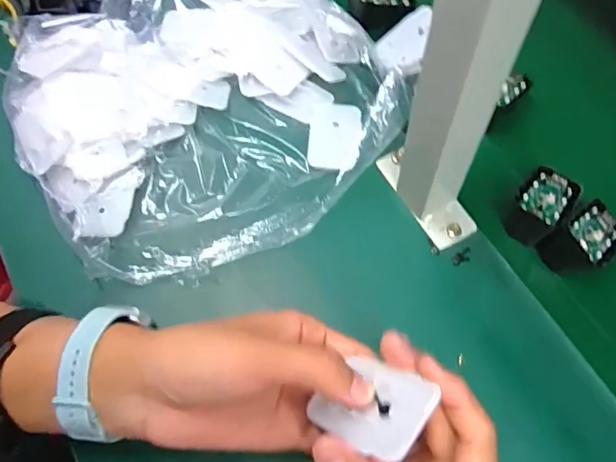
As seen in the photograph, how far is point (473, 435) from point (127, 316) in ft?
0.658

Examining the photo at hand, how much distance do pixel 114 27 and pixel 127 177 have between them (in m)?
0.159

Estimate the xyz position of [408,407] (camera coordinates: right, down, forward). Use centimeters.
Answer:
(4.7, 8.2, 22.3)

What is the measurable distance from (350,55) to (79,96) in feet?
0.820

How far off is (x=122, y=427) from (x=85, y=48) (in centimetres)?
35.3

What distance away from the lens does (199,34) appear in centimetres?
48.0

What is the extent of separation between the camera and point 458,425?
225 mm

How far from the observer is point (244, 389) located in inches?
9.47

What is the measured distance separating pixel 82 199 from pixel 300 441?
267 millimetres

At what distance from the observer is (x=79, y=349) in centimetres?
27.5

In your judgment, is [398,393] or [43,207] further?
[43,207]

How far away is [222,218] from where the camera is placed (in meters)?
0.410

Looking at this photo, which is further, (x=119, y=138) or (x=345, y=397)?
(x=119, y=138)

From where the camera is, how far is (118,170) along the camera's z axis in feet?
1.394

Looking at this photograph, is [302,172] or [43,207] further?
[43,207]

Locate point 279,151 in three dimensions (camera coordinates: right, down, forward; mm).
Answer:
(-24, -69, 451)

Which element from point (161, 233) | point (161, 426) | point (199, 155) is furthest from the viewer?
point (199, 155)

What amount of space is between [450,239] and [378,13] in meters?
0.249

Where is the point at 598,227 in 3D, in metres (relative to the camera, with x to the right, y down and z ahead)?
(0.235, -0.003, 0.387)

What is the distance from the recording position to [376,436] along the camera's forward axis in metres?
0.221

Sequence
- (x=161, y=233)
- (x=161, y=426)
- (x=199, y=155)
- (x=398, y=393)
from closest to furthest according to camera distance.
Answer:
(x=398, y=393), (x=161, y=426), (x=161, y=233), (x=199, y=155)

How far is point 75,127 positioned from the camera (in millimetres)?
431

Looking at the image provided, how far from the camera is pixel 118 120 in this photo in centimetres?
43.7
